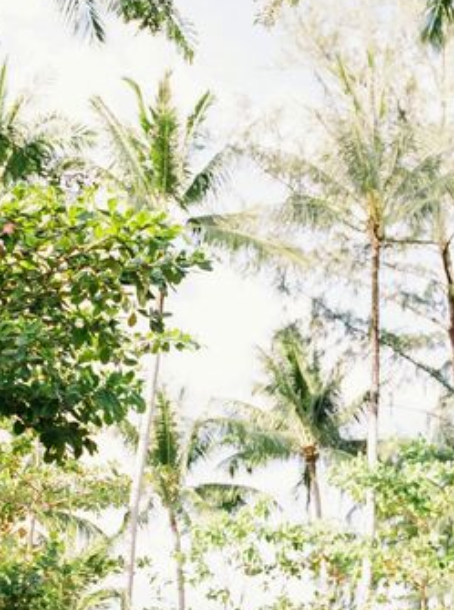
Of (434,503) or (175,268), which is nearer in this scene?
(175,268)

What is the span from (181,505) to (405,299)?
30.8 feet

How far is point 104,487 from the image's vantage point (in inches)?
833

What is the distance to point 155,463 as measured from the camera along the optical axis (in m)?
26.1

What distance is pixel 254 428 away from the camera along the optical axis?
27.6 meters

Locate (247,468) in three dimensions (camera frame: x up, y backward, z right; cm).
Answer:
(-546, -3001, 66)

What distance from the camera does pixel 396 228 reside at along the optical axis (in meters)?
22.6

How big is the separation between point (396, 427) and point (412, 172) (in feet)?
25.0

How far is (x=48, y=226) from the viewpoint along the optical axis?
7.01 metres

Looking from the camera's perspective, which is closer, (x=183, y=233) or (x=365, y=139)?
(x=183, y=233)

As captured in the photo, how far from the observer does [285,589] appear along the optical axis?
18.9 meters

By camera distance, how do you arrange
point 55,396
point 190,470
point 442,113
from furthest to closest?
point 190,470
point 442,113
point 55,396

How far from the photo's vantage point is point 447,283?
24176 mm

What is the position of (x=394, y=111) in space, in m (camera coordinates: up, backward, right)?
(4.82, -23.45, 4.23)

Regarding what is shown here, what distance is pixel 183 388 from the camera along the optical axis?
29172mm

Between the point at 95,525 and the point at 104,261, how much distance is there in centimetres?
2135

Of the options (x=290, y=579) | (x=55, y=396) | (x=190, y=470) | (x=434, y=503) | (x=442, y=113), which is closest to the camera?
(x=55, y=396)

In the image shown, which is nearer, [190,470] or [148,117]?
[148,117]

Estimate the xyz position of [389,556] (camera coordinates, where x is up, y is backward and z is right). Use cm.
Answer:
(-458, -1613, 296)

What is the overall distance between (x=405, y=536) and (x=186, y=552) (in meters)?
4.85

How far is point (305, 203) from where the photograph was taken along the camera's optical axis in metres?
22.0

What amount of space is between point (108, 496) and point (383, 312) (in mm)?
9187

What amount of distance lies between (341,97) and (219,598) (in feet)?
41.2
